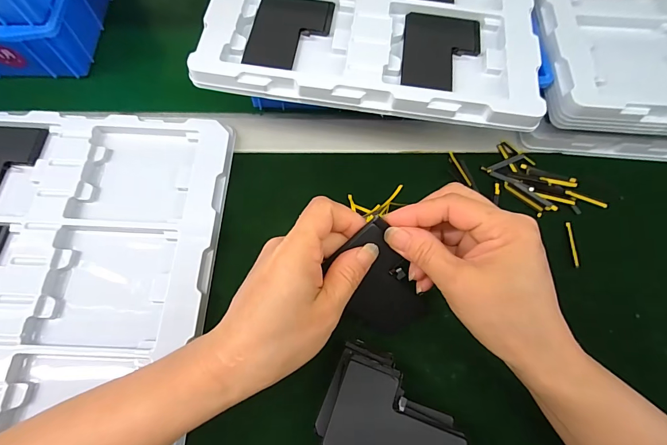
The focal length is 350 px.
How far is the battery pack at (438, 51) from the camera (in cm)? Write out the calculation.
Endpoints: (402, 52), (480, 52)
Physical span ~ 6.7 cm
Span in the image = 480 - 402 = 78 px
Depth = focal length * physical span / span in the image = 350 * 6.7 / 78 = 30.1 cm
